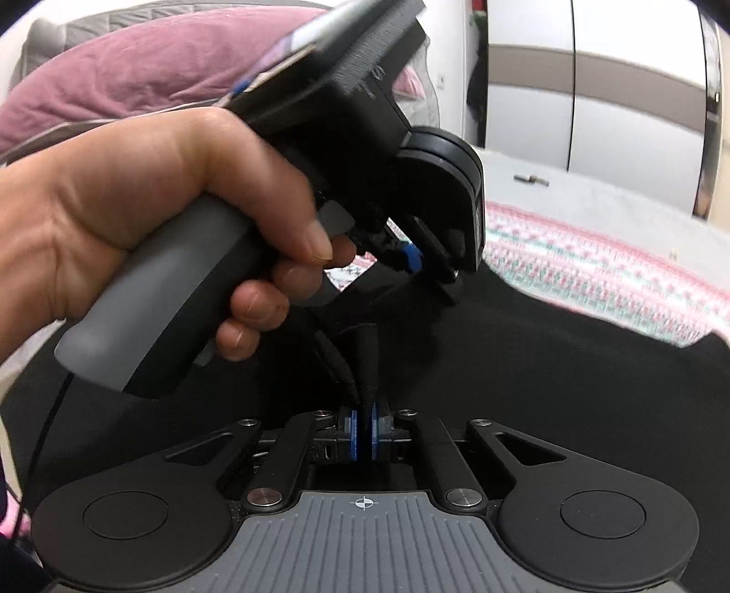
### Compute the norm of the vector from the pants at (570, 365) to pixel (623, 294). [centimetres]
I get 18.0 cm.

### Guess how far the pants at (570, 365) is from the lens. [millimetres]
Its depth is about 207 mm.

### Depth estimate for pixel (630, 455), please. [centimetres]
Its depth is about 14.7 cm.

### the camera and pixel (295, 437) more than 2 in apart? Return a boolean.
true

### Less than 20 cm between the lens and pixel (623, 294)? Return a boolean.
false

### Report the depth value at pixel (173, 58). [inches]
The depth is 9.5 in.

